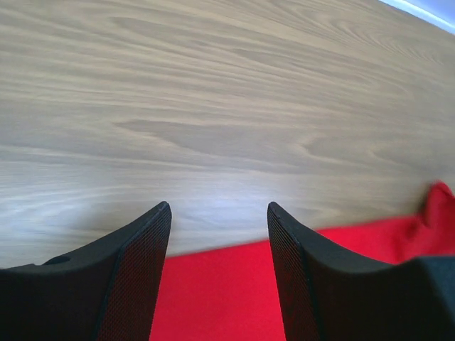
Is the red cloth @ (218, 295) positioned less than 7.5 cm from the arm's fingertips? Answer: No.
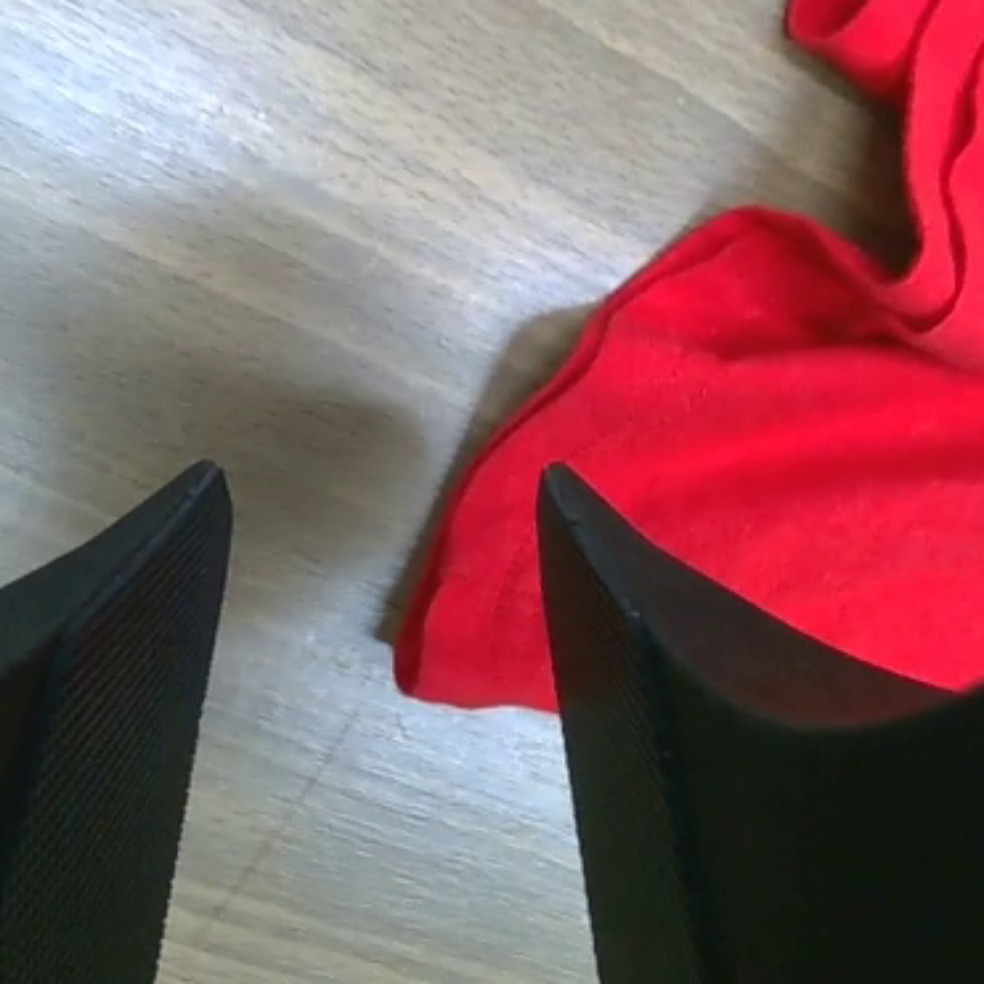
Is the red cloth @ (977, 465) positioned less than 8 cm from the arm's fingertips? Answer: No.
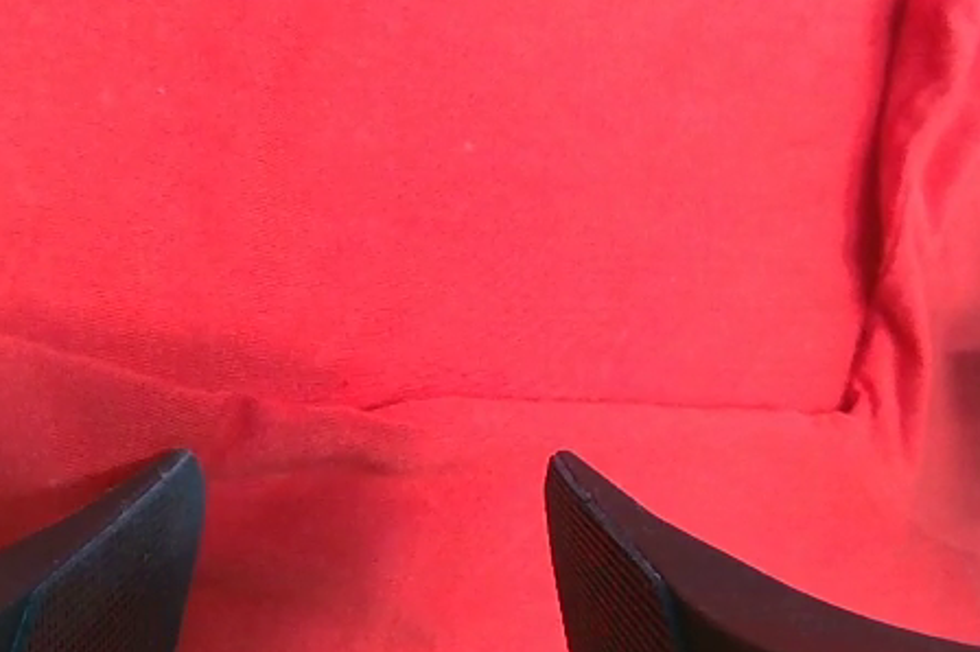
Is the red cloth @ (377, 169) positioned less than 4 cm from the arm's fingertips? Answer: No.
